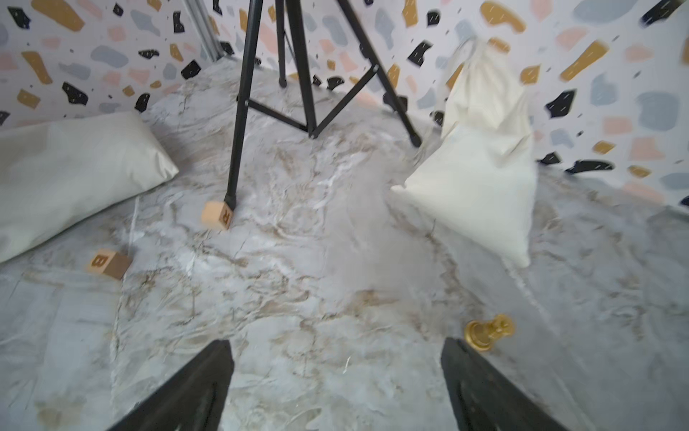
fingertips → the bag at 472,184 (centimeters) = 27.1
side shift to align with the tripod (centimeters; positive means right) = -5.1
end effector to the tripod axial (centimeters) = 37.9
